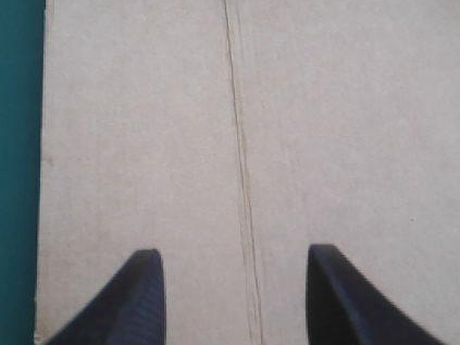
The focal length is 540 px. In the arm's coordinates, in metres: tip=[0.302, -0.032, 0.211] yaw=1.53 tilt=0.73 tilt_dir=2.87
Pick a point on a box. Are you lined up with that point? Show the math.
Box: at (355, 106)
Where the gripper would land if lowered straight down: (177, 313)
Error right in the image ≈ 0.099 m
Error up in the image ≈ 0.108 m
Image right, in the arm's axes = (cos(yaw), sin(yaw)) = (cos(1.53), sin(1.53)) = (0.041, 0.999)
Image up, in the arm's axes = (-sin(yaw), cos(yaw)) = (-0.999, 0.041)
Move = error right × image right + error up × image up = 0.099 × (0.041, 0.999) + 0.108 × (-0.999, 0.041) = (-0.104, 0.103) m
New position = tip + move = (0.302, -0.032) + (-0.104, 0.103) = (0.198, 0.071) m
Length of the move = √((-0.104)² + 0.103²) = 0.146 m
Lined up (within 0.02 m)? 0.146 ≥ 0.02, so no
